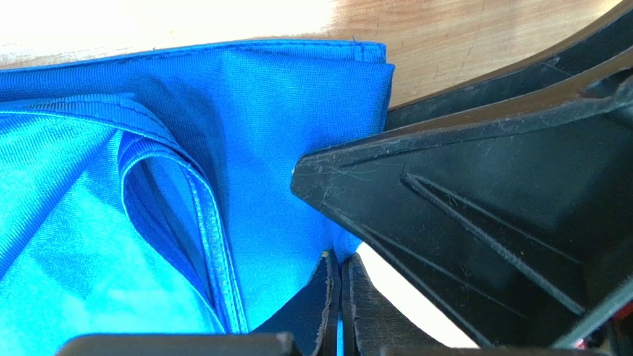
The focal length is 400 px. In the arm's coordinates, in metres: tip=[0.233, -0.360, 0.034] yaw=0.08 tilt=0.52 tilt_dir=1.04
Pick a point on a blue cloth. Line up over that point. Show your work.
Blue cloth: pixel (130, 227)
Spot straight below the gripper: (331, 244)
Gap right in the picture ≈ -0.071 m
Gap up in the picture ≈ 0.016 m
Picture right, in the arm's axes = (cos(yaw), sin(yaw)) = (cos(0.08), sin(0.08)) = (0.997, 0.080)
Picture up, in the arm's axes = (-sin(yaw), cos(yaw)) = (-0.080, 0.997)
Move = gap right · picture right + gap up · picture up = -0.071 · (0.997, 0.080) + 0.016 · (-0.080, 0.997) = (-0.072, 0.010) m
Target = tip + move = (0.233, -0.360) + (-0.072, 0.010) = (0.161, -0.350) m
Length of the move = √((-0.072)² + 0.010²) = 0.073 m
Lined up before the move (within 0.02 m)? 0.073 ≥ 0.02, so no
